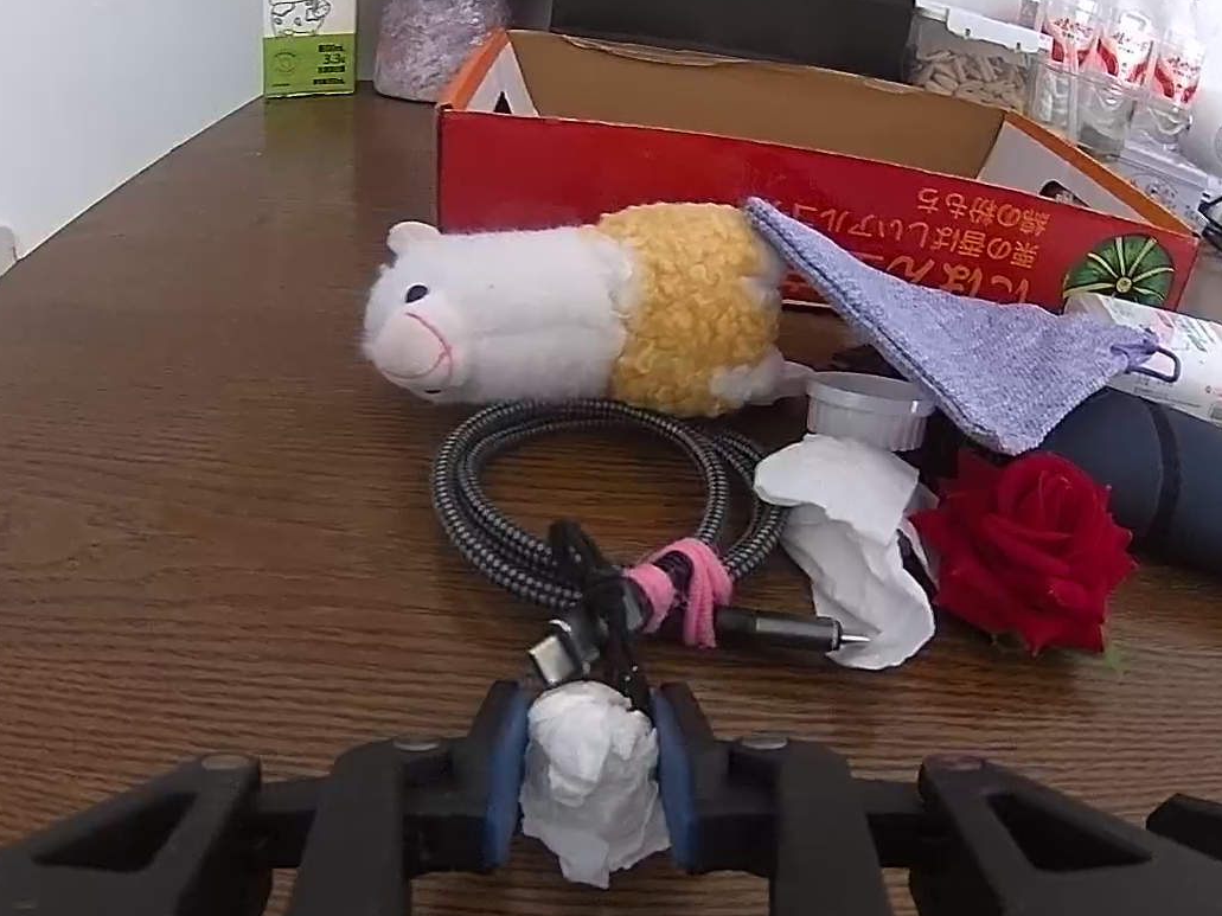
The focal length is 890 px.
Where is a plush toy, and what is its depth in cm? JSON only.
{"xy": [577, 311], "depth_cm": 22.8}
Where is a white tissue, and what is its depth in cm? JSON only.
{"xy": [850, 536], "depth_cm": 20.2}
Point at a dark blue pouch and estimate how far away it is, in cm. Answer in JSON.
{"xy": [1182, 488], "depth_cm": 22.6}
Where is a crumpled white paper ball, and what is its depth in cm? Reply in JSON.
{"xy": [595, 790], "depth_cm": 12.8}
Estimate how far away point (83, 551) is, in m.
0.203
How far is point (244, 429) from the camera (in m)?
0.251
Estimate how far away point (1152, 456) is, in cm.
23.1
